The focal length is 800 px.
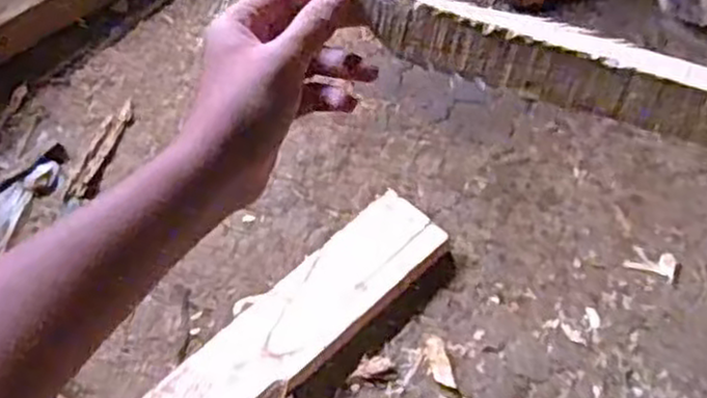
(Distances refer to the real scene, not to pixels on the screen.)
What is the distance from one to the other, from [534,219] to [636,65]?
0.569 m

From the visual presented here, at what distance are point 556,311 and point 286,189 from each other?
1.110ft

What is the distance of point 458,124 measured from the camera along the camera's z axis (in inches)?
40.46

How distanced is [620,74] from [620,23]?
31.26 inches

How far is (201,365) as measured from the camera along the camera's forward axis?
82.8 centimetres

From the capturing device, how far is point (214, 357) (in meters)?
0.830

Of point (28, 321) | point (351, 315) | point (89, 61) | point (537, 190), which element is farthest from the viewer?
point (89, 61)

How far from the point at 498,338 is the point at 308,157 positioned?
0.314m

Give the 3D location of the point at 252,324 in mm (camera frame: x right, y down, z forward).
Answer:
(-108, 132, 851)

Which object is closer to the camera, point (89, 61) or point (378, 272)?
point (378, 272)

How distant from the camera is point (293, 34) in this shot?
1.368 ft

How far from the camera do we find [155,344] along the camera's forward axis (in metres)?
0.874

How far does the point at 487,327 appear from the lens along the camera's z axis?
2.873 feet

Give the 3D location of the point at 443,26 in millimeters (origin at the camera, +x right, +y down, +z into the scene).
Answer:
(48, -93, 430)

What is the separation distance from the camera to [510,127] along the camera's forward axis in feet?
3.365

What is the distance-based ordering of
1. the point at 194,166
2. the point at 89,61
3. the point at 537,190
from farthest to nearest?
the point at 89,61, the point at 537,190, the point at 194,166

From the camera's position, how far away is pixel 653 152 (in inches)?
39.35

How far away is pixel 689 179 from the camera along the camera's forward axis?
98.2cm

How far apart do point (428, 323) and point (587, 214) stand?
0.786 feet

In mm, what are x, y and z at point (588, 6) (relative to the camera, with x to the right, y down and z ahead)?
(330, -275, 1152)

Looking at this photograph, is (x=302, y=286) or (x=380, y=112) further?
(x=380, y=112)

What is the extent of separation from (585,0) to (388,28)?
0.793 metres

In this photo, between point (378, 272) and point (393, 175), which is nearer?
point (378, 272)
